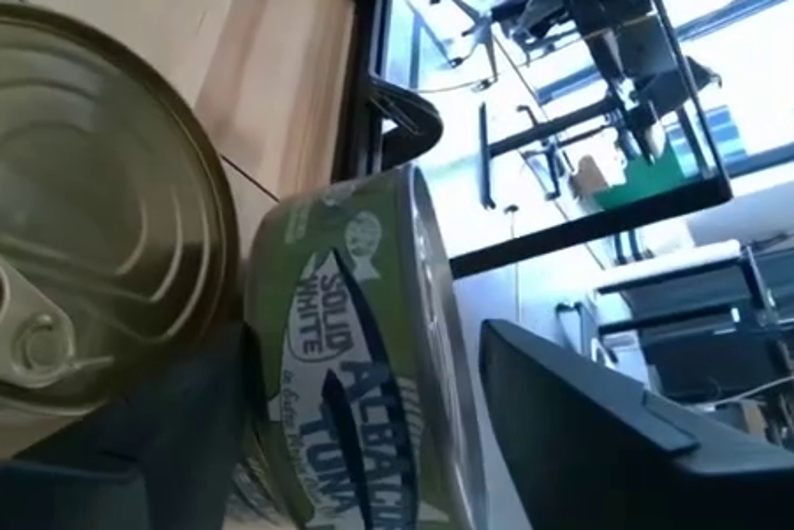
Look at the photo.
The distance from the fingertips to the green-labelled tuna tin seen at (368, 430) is 0.6in.
